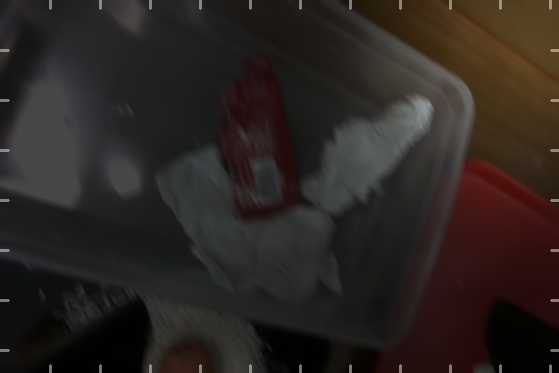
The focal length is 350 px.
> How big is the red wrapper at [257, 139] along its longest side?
4.6 inches
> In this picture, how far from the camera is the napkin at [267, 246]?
10.4 inches
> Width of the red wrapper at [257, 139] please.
1.9 inches
